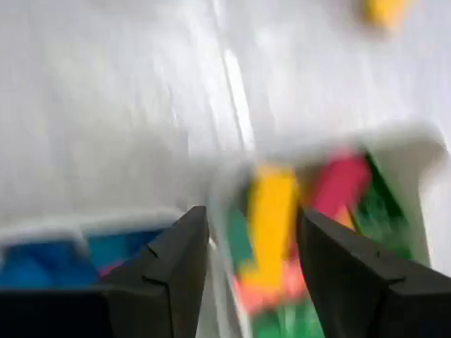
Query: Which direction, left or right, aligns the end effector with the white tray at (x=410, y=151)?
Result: Right for the white tray at (x=410, y=151).
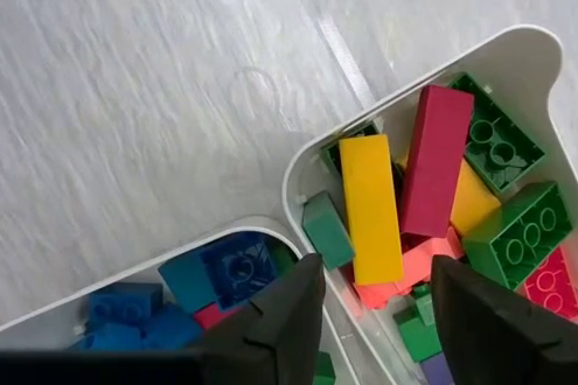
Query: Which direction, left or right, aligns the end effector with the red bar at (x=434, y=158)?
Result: Right for the red bar at (x=434, y=158).
